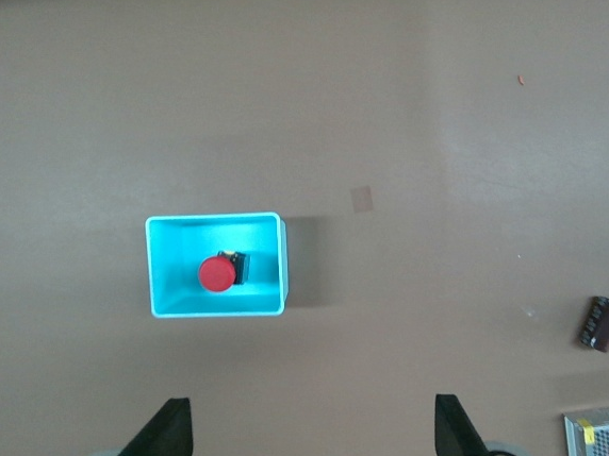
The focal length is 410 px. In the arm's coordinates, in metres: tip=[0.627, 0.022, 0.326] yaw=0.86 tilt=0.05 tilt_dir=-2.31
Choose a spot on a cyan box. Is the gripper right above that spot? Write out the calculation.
Cyan box: at (163, 269)
Spot straight below the gripper: (347, 277)
Offset right in the picture ~ -0.204 m
Offset up in the picture ~ 0.018 m
Picture right, in the arm's axes = (cos(yaw), sin(yaw)) = (cos(0.86), sin(0.86)) = (0.652, 0.758)
Picture up, in the arm's axes = (-sin(yaw), cos(yaw)) = (-0.758, 0.652)
Move = offset right * picture right + offset up * picture up = -0.204 * (0.652, 0.758) + 0.018 * (-0.758, 0.652) = (-0.147, -0.143) m
New position = tip + move = (0.627, 0.022) + (-0.147, -0.143) = (0.480, -0.121) m
Length of the move = sqrt((-0.147)**2 + (-0.143)**2) = 0.205 m
Lined up (within 0.02 m)? 0.205 >= 0.02, so no
